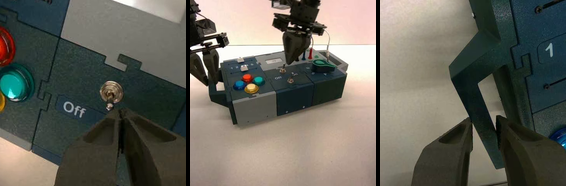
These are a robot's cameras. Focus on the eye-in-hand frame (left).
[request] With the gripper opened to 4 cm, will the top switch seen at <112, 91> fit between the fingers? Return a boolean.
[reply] True
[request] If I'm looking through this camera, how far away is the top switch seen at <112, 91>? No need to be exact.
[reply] Estimated at 0.17 m.
